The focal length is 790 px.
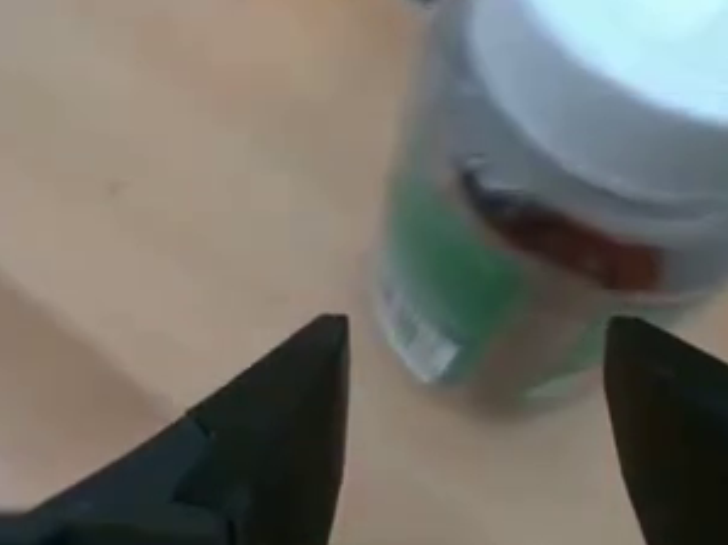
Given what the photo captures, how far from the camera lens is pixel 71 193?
20.2cm

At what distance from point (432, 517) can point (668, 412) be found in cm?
10.1

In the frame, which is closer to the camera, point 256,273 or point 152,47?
point 256,273

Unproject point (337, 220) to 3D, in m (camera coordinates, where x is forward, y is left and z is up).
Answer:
(0.202, 0.006, 0.013)

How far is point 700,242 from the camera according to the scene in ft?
0.321

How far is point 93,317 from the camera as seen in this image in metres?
0.191

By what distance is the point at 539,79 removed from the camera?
3.36 inches

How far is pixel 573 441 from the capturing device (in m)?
0.183

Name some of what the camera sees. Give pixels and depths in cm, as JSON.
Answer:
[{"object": "green bottle", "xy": [617, 125], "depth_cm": 8.3}]

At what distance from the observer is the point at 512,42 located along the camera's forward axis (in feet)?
0.281

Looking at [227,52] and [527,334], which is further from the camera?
[227,52]

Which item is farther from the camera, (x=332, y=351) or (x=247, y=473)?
(x=332, y=351)

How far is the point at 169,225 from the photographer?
0.199 meters

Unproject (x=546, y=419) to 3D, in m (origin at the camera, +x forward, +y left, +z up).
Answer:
(0.184, -0.043, -0.034)

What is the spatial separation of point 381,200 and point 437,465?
0.068 meters

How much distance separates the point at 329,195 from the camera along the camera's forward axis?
0.204 metres

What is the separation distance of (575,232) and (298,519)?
1.90 inches

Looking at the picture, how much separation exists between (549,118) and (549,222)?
0.017 metres
